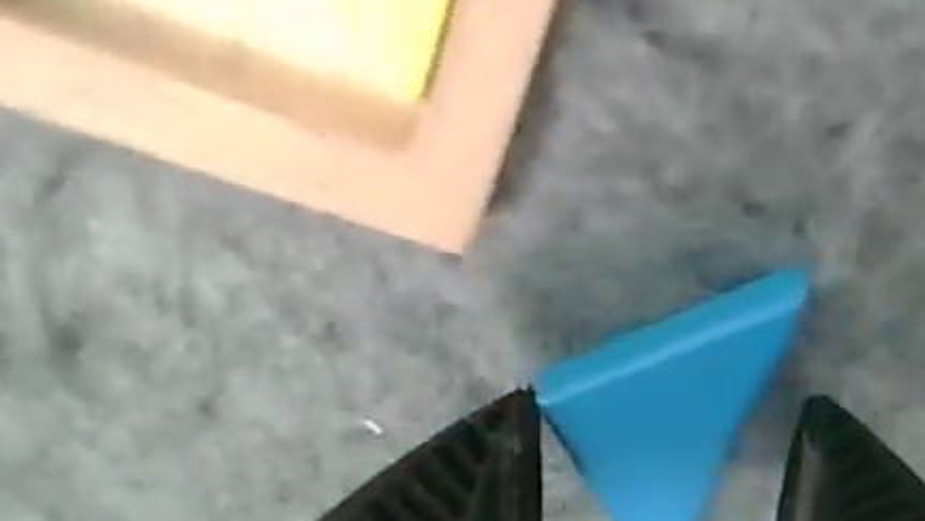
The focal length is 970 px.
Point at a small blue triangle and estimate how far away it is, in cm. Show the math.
Position in the image: (671, 397)
Endpoints: (585, 354), (738, 431)
Apparent span = sqrt((738 - 585)^2 + (431 - 354)^2) = 171 px
Actual span: about 2.1 cm
Distance from the camera = focal length * actual span / apparent span = 970 * 2.1 / 171 = 11.9 cm
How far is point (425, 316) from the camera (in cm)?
12.0
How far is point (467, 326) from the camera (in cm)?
12.0
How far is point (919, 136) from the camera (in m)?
0.108
